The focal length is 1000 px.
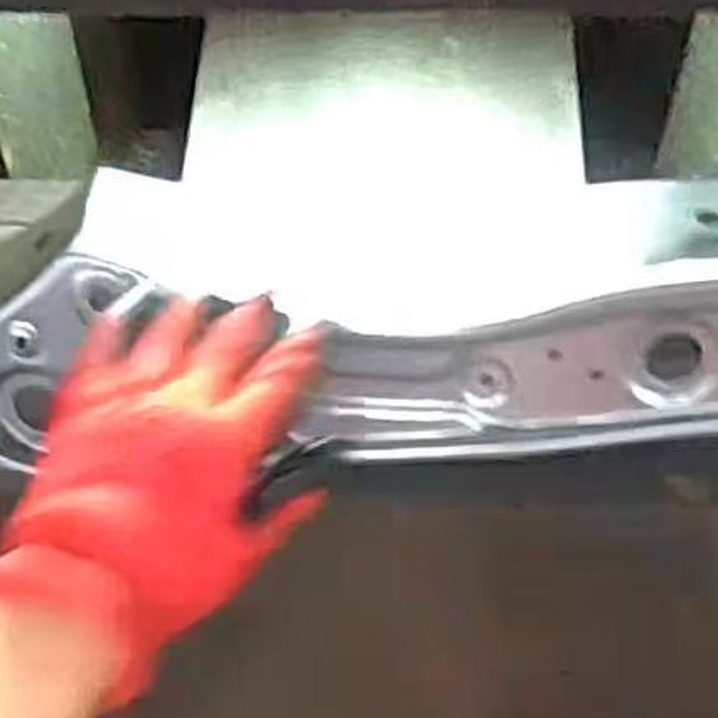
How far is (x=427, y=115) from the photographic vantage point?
1108 mm

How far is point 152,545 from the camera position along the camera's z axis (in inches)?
12.30

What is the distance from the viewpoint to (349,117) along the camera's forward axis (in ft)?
3.559

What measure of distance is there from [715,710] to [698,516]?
93 mm

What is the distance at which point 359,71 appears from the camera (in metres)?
1.251

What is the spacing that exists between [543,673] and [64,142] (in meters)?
0.829

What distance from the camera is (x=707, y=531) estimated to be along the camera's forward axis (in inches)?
19.66

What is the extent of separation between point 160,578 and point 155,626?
0.015 m

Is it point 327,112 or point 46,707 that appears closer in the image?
point 46,707

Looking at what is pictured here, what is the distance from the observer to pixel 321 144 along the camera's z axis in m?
1.033

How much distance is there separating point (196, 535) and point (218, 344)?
0.268 ft

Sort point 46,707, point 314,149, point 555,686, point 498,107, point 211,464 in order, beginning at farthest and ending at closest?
1. point 498,107
2. point 314,149
3. point 555,686
4. point 211,464
5. point 46,707

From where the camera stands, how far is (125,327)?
38.0cm

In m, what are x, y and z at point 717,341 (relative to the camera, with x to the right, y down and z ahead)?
(0.159, -0.007, 0.454)

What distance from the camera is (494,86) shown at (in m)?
1.185

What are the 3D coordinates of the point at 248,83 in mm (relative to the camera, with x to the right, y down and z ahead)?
(-134, -331, 1227)

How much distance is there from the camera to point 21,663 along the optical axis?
0.950 feet

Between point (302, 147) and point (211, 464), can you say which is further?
point (302, 147)

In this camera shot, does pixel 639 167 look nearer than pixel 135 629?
No

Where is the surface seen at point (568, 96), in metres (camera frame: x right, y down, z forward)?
(0.240, -0.300, 1.188)

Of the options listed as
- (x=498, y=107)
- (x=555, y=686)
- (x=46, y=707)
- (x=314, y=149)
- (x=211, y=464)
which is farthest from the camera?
(x=498, y=107)

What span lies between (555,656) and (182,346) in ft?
0.862

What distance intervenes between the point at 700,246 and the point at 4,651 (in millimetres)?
353
